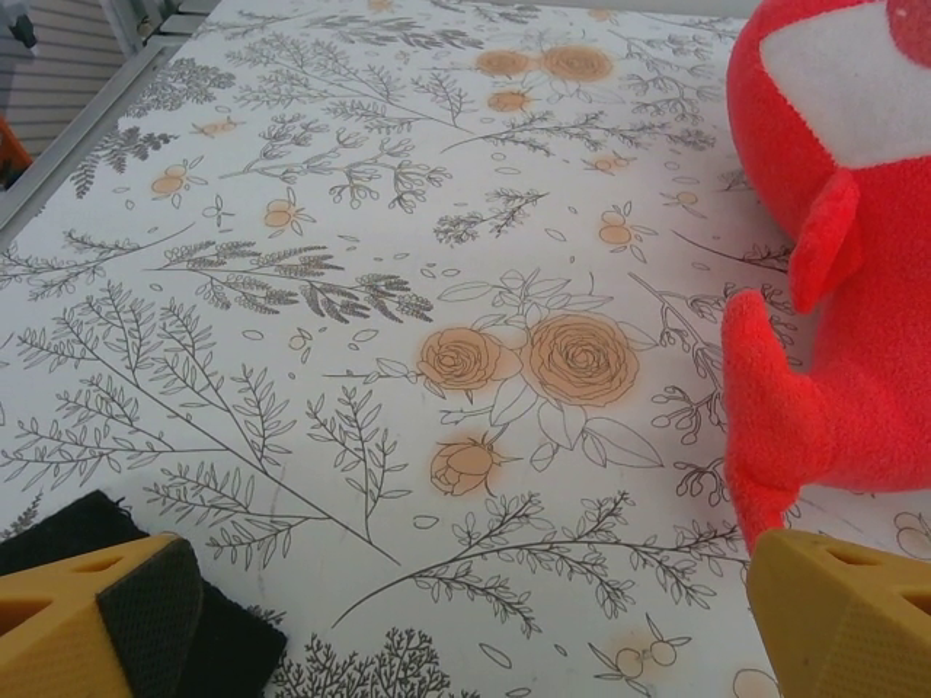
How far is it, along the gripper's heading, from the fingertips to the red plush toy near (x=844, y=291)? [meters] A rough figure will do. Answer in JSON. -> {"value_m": 0.09}
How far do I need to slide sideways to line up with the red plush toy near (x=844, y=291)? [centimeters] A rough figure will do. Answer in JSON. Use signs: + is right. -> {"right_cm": 11}
